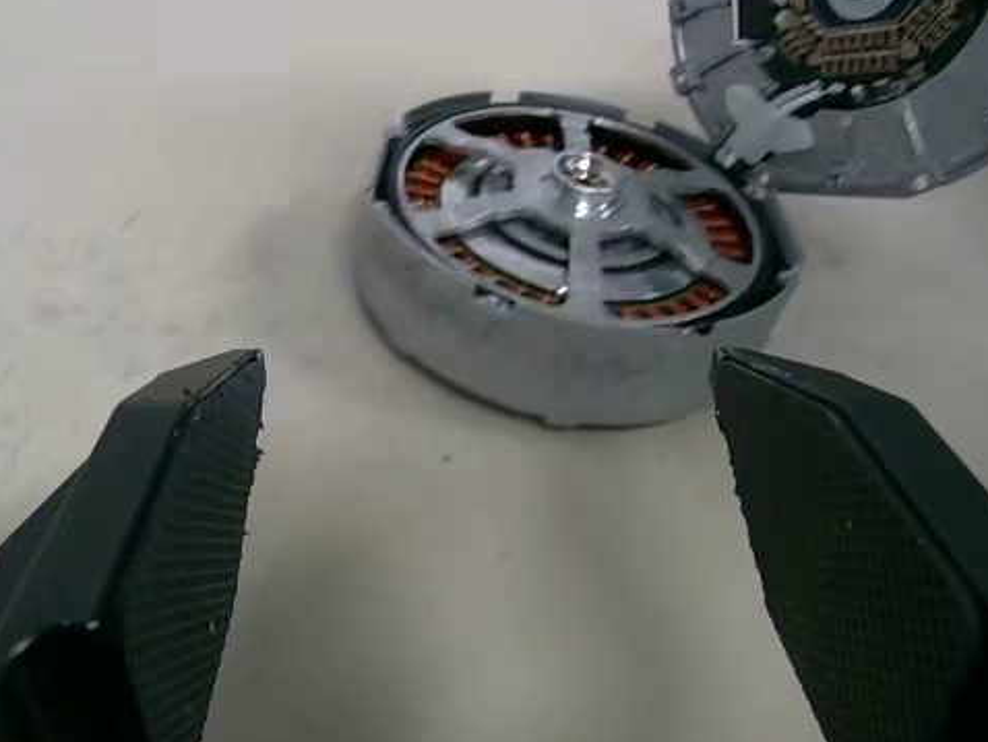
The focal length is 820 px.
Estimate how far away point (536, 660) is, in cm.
12.2
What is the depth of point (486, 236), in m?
0.173
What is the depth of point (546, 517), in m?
0.145
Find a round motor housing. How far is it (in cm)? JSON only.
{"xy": [561, 257], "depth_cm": 17.1}
